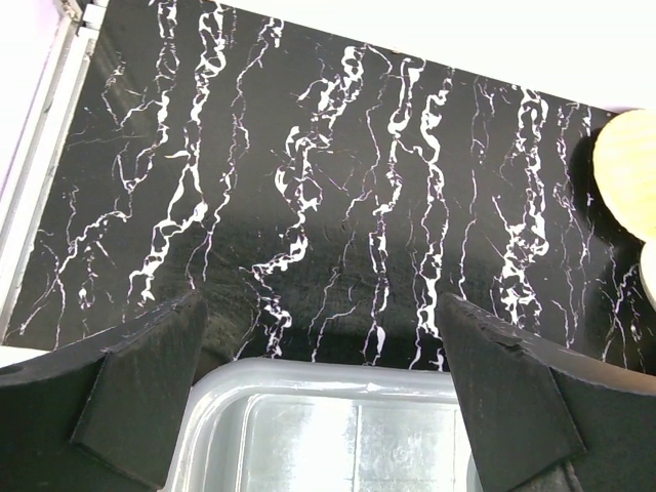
What distance is the surface at (252, 309) from the camera at? ~39.7cm
the depth at the surface at (305, 100)? ~44.7cm
How far is the surface at (155, 32) from me, looking through this camera? ~42.8cm
Is the surface at (447, 333) more remote from the camera than the surface at (335, 85)? No
The surface at (123, 452) to the surface at (181, 137), how far? ~37.9cm
At what distance from the camera does the surface at (123, 452) appear? ~8.7cm
